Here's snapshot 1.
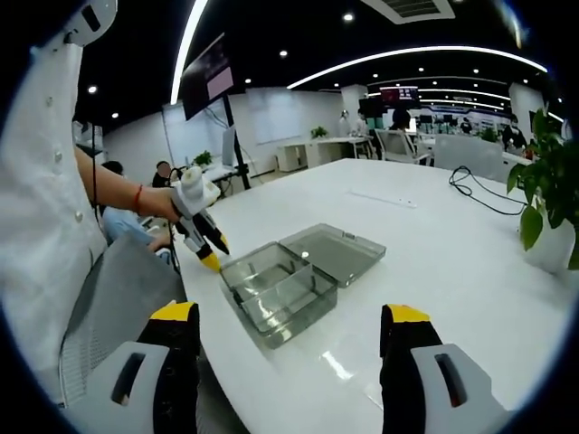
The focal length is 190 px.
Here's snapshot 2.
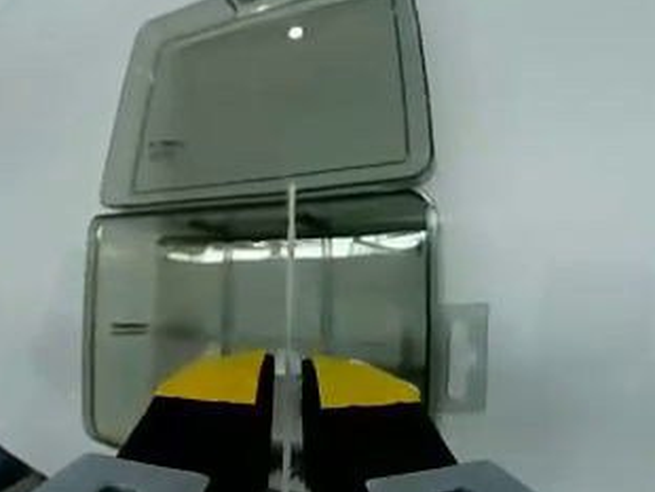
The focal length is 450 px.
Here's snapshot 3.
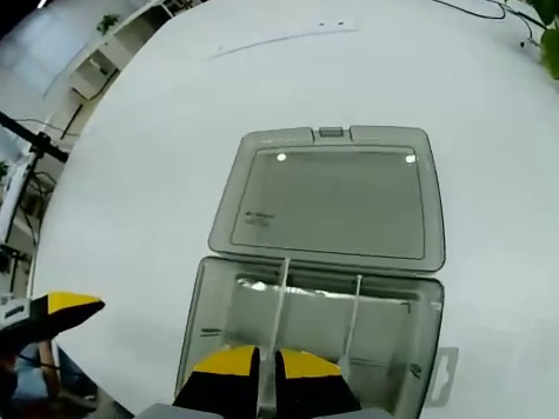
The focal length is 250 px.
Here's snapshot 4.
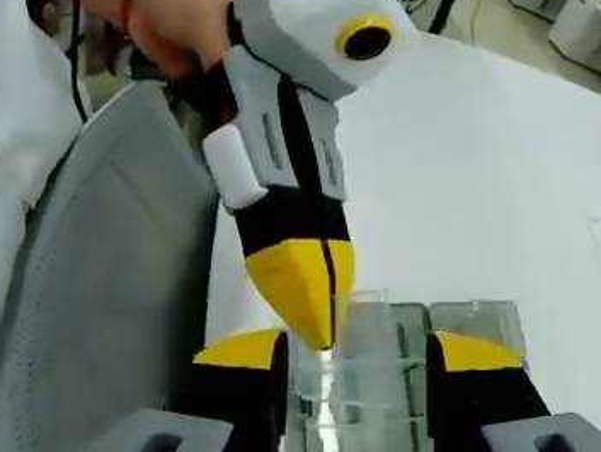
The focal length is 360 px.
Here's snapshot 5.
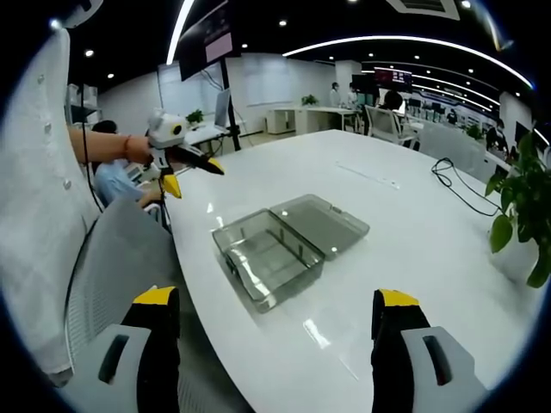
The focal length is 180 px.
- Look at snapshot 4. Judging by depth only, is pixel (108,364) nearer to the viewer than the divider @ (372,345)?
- yep
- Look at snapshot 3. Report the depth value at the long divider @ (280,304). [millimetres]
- 180 mm
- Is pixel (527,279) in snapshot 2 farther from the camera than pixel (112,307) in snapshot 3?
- nope
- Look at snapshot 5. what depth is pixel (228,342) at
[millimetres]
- 182 mm
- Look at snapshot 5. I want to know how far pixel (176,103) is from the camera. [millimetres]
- 3638 mm
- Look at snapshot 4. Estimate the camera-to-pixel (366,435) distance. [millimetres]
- 280 mm
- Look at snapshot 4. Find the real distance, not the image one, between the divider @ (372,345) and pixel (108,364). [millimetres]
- 234 mm
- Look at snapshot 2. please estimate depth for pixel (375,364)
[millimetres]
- 187 mm
